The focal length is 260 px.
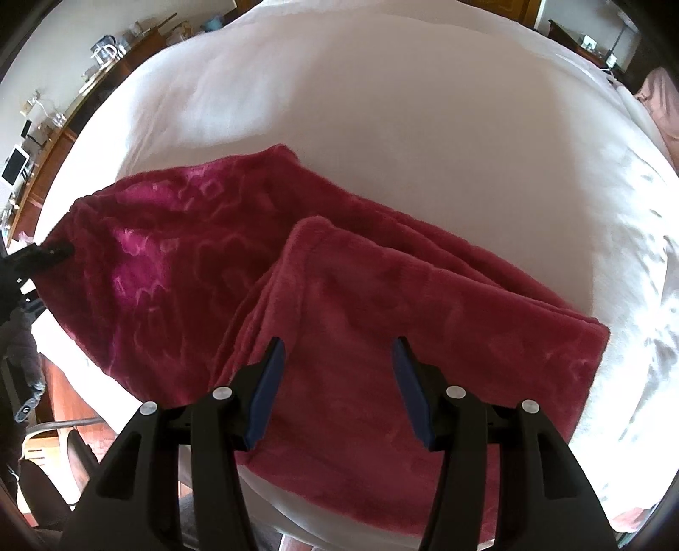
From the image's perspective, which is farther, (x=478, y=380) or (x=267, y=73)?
(x=267, y=73)

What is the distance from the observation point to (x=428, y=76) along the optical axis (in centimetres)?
20.9

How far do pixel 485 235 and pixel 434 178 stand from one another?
6.1 centimetres

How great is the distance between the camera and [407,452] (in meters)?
0.141

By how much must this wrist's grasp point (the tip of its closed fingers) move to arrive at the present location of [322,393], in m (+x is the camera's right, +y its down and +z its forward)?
(-0.009, 0.031, 0.021)

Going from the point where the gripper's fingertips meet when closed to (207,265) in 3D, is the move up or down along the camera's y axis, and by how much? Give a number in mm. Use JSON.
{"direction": "up", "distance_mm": 49}

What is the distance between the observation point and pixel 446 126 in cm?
20.1

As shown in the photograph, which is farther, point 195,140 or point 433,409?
point 195,140

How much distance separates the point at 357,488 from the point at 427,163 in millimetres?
256

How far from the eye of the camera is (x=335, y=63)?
23.2 centimetres

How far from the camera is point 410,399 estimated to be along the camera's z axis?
0.086 m

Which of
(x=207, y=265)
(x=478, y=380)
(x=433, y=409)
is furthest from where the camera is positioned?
(x=207, y=265)

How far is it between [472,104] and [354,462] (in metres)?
0.331

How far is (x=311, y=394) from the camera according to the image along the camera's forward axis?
5.94 inches

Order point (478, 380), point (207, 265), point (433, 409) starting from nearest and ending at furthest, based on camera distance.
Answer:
1. point (433, 409)
2. point (478, 380)
3. point (207, 265)

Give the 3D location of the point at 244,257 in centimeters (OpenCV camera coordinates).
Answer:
(-6.6, -1.7, 18.4)

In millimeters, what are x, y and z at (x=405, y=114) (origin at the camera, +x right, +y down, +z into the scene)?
(67, -161, 211)

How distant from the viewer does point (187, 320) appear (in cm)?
18.6

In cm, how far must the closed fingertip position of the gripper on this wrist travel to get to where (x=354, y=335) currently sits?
2.2

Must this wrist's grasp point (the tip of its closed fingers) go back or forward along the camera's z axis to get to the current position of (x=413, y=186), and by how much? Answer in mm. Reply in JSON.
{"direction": "forward", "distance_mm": 65}

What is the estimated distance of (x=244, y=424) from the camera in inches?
2.59

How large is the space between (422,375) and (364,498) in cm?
12.9

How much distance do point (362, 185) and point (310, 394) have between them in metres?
0.159

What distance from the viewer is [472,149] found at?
192 millimetres

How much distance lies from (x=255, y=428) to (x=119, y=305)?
255 mm

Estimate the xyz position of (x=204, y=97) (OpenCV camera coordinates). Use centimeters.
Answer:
(-17.7, -25.0, 26.1)

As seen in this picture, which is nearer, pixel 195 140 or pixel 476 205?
pixel 476 205
